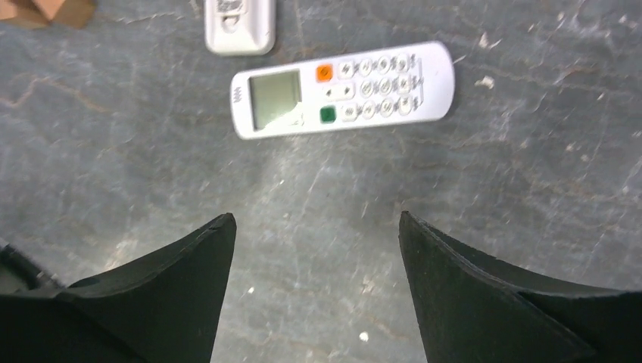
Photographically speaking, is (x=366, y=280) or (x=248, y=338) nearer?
(x=366, y=280)

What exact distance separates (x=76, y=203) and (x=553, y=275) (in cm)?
39.4

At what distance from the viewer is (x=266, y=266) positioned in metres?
0.265

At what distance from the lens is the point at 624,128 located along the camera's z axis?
0.193m

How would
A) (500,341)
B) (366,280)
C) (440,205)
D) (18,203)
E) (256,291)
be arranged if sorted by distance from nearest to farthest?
(500,341) → (440,205) → (366,280) → (256,291) → (18,203)

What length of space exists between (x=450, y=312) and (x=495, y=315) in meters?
0.024

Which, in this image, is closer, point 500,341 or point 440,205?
point 500,341

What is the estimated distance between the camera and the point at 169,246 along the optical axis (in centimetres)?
10.2

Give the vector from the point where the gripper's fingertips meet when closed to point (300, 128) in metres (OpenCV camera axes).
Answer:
(-0.011, -0.053, 0.069)

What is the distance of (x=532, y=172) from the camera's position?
209mm

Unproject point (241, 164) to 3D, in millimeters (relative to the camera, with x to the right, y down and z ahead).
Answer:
(-60, -14, 256)

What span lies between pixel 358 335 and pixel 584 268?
162mm

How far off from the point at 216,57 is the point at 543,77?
223 mm

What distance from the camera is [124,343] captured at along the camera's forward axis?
0.215ft

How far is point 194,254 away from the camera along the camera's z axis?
101 mm

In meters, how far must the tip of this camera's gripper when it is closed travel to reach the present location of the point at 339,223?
0.098

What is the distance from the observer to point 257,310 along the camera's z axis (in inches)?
10.79

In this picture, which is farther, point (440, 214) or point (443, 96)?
point (440, 214)

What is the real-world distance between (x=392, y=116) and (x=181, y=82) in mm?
168

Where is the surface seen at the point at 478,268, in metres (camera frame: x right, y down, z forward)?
(0.041, 0.022, 0.084)

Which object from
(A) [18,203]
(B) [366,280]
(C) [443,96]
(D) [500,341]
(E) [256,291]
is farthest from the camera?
(A) [18,203]

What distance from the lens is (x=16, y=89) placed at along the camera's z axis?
297 millimetres

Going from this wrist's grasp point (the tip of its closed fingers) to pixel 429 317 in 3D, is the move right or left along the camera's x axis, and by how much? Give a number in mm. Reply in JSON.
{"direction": "right", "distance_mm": 38}

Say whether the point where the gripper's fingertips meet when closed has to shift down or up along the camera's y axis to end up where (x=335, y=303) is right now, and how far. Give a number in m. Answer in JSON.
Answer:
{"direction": "down", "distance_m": 0.078}

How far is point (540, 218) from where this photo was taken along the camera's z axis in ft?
0.695

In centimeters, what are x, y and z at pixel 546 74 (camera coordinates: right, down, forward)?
(13.9, -6.6, 19.8)

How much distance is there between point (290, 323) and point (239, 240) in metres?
0.080
